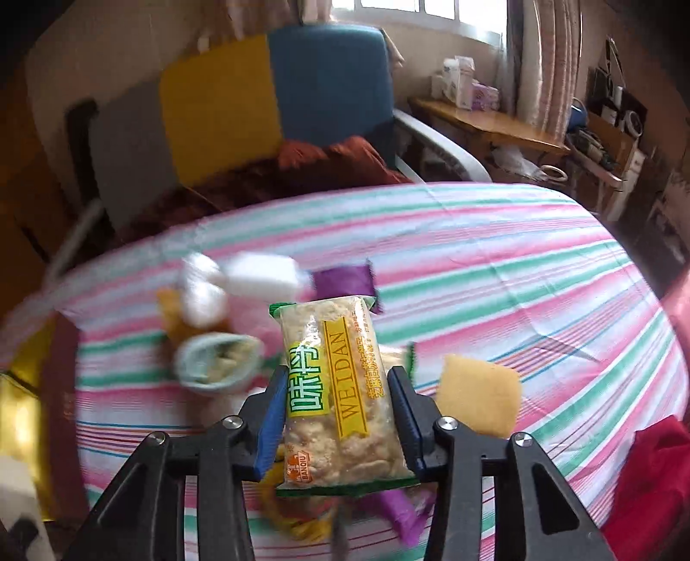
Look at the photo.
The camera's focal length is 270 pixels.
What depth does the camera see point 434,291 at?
about 0.261 metres
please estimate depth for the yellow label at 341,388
about 0.104 metres
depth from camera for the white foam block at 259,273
about 0.199 metres
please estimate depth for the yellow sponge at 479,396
about 0.156 metres
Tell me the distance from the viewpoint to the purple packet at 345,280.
about 0.241 metres
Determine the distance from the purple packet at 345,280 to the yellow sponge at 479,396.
about 0.151 metres
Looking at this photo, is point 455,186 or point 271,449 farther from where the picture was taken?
point 455,186
